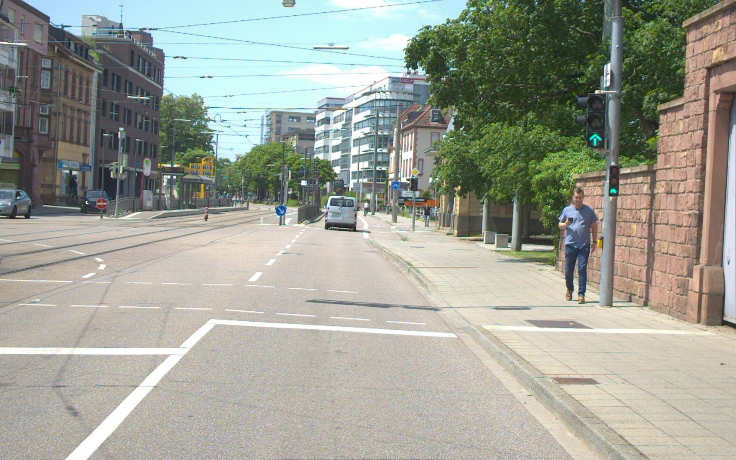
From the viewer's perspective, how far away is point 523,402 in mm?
9994

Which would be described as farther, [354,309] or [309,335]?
[354,309]

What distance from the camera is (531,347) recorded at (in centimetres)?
1300

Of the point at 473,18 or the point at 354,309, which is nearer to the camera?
the point at 354,309

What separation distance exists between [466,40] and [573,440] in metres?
23.2

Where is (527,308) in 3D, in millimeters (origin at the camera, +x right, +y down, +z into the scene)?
(2319, 1188, 18825)

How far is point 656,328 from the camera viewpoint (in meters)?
15.6

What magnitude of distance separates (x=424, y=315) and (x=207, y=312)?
3.17 m

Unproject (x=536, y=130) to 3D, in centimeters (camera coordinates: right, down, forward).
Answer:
(566, -314, 4356)

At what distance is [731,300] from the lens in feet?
53.2

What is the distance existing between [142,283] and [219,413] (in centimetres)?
1219

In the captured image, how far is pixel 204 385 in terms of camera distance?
33.4ft

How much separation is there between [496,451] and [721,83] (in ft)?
32.2

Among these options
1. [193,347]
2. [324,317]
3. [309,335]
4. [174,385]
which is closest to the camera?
[174,385]

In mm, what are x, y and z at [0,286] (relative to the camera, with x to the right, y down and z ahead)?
(-5342, 896, 19219)

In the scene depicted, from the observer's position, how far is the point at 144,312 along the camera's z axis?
1590 cm

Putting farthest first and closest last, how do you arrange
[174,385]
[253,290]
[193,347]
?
[253,290]
[193,347]
[174,385]

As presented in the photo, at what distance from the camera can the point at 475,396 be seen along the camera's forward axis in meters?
10.3

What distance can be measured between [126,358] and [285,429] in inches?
134

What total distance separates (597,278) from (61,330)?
31.1ft

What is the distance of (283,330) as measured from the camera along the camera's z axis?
47.4 feet

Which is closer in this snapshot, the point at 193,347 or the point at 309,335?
the point at 193,347

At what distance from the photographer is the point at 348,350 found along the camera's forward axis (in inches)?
505
